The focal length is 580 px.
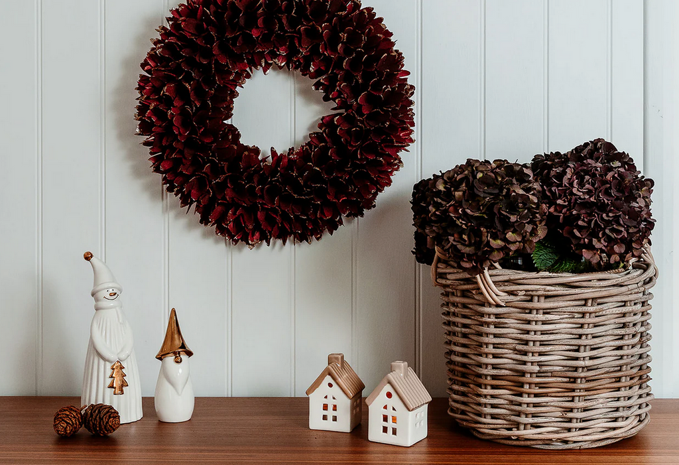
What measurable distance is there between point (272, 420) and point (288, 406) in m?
0.08

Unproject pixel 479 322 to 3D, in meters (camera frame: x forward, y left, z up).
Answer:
(0.83, -0.20, -0.13)

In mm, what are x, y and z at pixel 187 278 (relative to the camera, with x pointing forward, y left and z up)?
(1111, 290, -89)

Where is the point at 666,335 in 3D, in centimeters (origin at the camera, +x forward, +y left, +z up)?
(107, -60, -19)

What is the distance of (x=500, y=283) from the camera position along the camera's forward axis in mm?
805

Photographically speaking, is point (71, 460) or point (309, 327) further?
point (309, 327)

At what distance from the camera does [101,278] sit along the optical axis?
950mm

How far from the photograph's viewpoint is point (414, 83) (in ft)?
3.59

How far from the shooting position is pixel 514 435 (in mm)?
815

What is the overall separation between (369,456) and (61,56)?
0.93 meters

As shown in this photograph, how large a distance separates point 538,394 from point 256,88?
0.72 metres

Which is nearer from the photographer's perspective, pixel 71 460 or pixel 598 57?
pixel 71 460

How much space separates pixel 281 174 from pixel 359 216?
0.16 meters

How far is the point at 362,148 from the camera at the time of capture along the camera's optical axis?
39.2 inches

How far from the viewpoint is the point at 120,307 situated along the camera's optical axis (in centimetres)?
97

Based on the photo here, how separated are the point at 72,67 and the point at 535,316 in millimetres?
955

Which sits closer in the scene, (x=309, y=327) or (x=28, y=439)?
(x=28, y=439)

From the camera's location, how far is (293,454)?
802 mm

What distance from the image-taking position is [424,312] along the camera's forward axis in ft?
3.59

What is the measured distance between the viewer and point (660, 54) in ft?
3.52

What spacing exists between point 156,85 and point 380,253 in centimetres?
51
